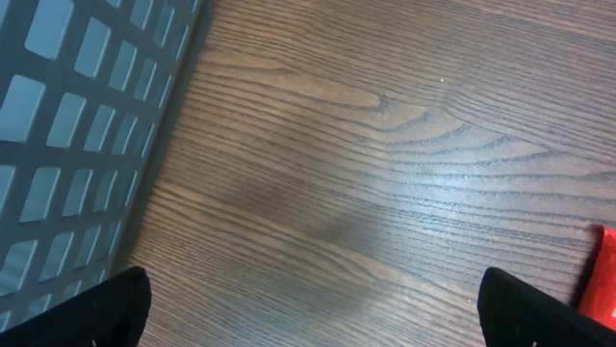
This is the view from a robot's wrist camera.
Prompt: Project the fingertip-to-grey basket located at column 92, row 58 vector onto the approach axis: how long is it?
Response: Approx. 8.6 cm

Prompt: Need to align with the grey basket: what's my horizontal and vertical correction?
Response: 10.3 cm to the left, 5.7 cm up

